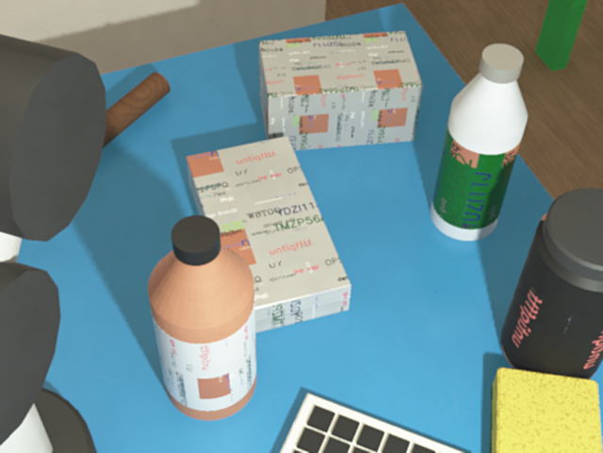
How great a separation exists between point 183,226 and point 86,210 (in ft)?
0.86

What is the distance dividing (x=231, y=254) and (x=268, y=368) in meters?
0.14

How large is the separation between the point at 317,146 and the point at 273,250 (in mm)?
156

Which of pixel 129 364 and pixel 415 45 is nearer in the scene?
pixel 129 364

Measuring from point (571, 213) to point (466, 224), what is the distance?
0.543 feet

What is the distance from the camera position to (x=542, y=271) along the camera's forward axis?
2.005 ft

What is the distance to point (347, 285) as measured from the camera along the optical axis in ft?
2.32

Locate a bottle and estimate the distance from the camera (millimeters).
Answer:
(204, 322), 574 millimeters

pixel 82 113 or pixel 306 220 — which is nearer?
pixel 82 113

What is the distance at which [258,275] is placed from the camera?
0.71m

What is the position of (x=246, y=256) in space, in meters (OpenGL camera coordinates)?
(-0.044, -0.024, -0.723)

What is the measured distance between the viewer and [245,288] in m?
0.59

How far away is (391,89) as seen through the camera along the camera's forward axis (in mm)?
803

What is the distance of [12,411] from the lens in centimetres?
48.6

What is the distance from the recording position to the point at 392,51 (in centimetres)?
83.4

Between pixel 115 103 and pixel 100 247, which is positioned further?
pixel 115 103

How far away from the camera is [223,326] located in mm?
580

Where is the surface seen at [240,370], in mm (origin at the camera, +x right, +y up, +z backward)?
(-42, -100, -635)
